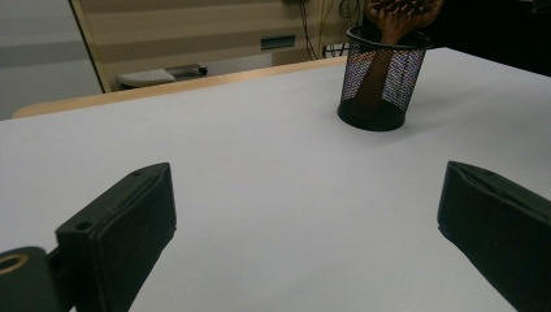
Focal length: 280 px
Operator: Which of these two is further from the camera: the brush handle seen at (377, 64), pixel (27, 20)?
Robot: I think pixel (27, 20).
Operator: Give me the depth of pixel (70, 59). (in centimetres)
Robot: That's 112.9 cm.
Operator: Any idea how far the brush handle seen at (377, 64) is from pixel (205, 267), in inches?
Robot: Best guess: 9.8 in.
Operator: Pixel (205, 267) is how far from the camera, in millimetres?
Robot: Roughly 184 mm from the viewpoint.
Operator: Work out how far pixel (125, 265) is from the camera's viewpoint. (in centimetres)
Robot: About 6.5 cm.
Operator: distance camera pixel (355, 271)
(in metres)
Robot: I'd estimate 0.183 m.
